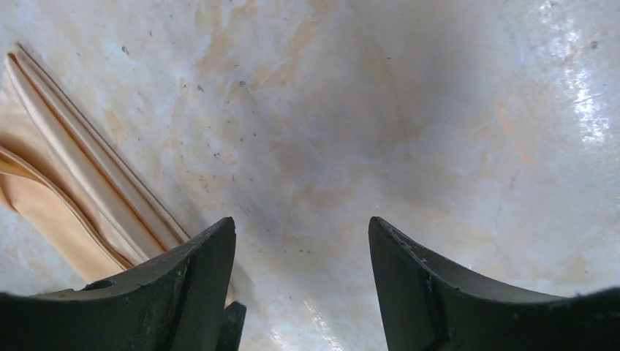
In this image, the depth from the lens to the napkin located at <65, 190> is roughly 28.8cm.
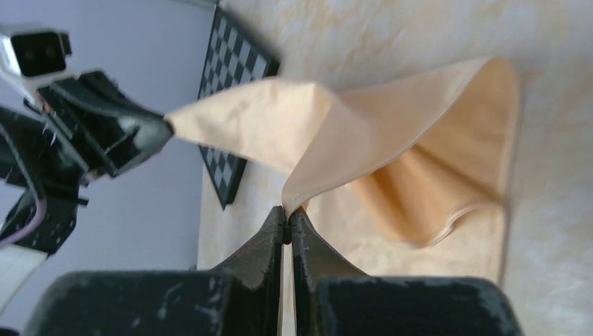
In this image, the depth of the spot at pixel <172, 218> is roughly 83.7cm.
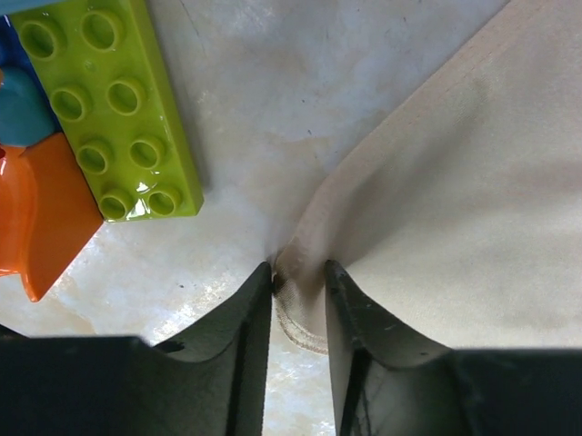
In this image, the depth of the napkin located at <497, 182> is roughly 12.6cm.
